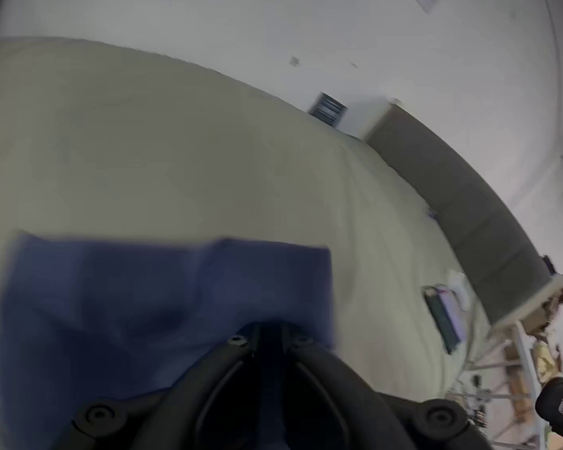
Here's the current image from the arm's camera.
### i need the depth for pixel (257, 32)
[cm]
72.1 cm

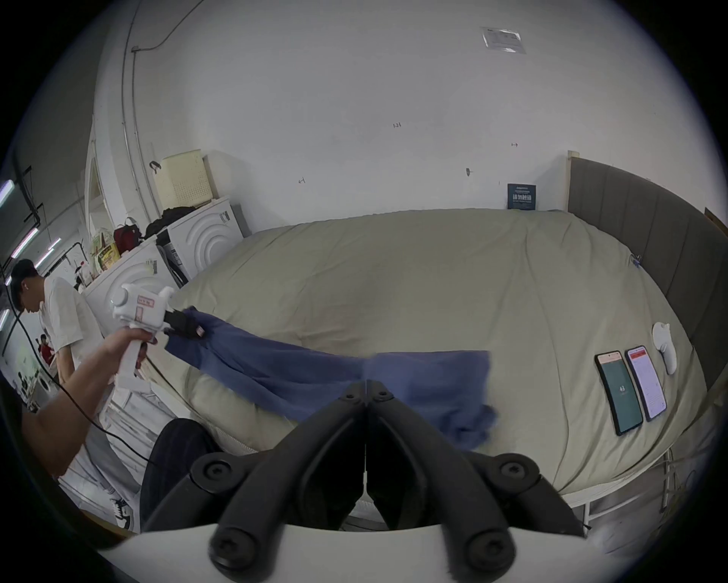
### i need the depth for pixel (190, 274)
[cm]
103.8 cm

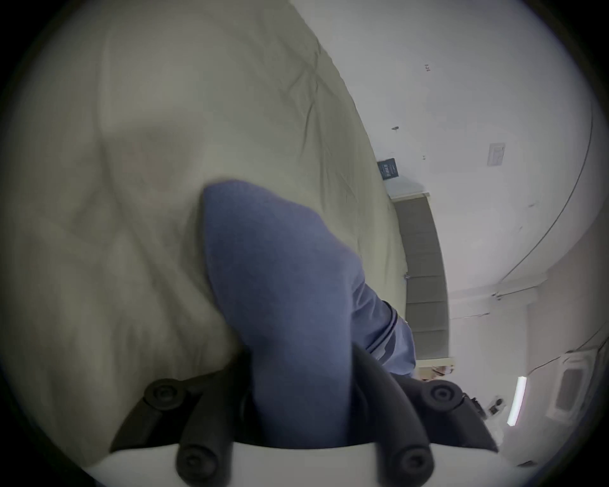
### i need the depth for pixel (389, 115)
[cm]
76.9 cm

